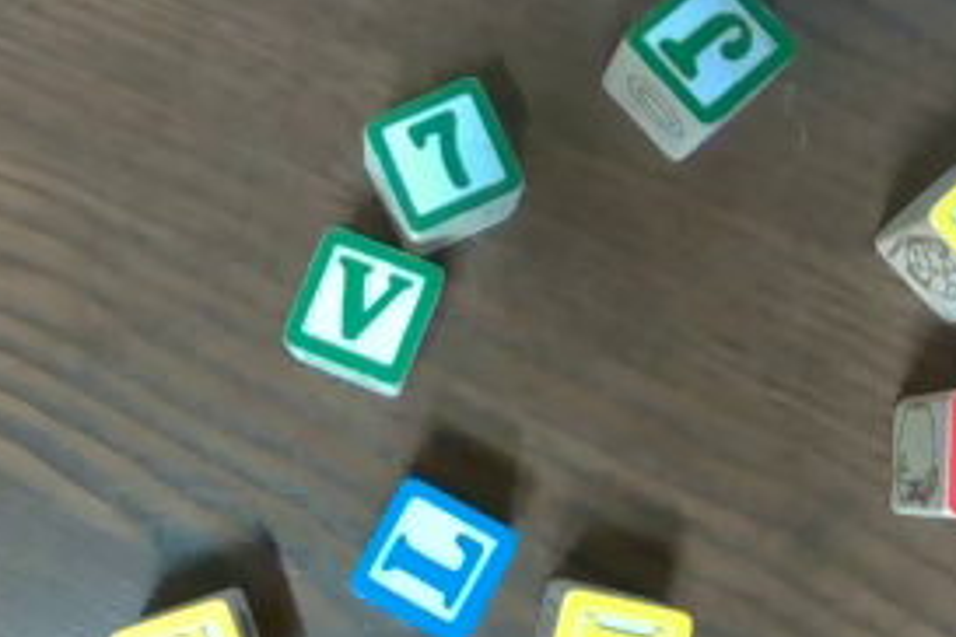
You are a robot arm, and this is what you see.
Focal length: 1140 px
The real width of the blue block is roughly 3.0 cm.
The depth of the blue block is 26.2 cm.
